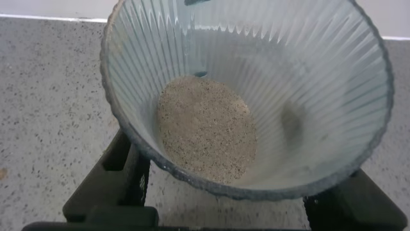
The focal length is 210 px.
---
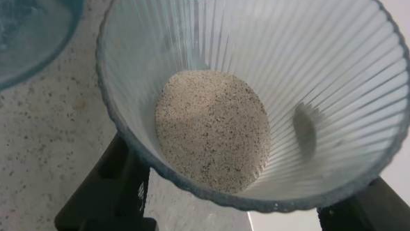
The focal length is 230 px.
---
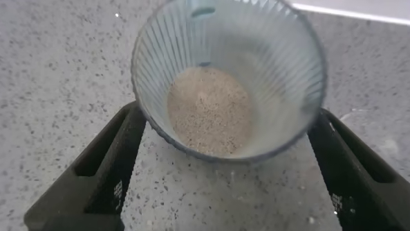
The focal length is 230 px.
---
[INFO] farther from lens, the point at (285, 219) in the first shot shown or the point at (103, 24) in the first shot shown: point at (103, 24) in the first shot shown
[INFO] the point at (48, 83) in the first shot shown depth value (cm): 25
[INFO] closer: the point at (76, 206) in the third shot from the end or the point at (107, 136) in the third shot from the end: point at (76, 206) in the third shot from the end
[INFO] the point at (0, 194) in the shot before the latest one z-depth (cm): 16
